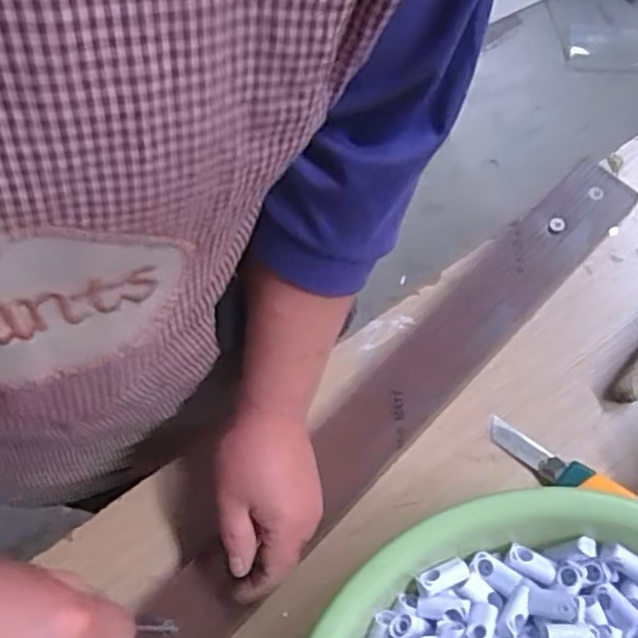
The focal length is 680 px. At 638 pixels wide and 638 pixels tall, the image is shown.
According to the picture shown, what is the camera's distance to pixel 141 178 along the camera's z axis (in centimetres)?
23.0

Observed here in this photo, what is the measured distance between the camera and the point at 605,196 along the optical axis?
1.964ft

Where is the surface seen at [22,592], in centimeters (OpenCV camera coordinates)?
(-13.2, 12.5, 29.6)

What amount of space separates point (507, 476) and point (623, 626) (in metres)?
0.151

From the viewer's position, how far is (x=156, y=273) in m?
0.284

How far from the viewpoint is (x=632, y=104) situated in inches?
63.53

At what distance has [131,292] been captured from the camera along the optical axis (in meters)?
0.289

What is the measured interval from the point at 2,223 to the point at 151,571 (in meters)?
0.372

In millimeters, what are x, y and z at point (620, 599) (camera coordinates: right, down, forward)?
(197, 184, 399)

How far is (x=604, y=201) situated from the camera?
0.598m

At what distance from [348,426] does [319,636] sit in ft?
0.635

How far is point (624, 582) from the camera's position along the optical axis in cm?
41.6

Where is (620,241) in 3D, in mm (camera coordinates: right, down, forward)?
(270, -62, 601)

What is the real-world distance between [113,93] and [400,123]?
6.73 inches

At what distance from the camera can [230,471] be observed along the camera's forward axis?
1.484 ft

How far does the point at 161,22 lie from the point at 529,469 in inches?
16.68

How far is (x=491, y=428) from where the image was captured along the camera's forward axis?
21.13 inches
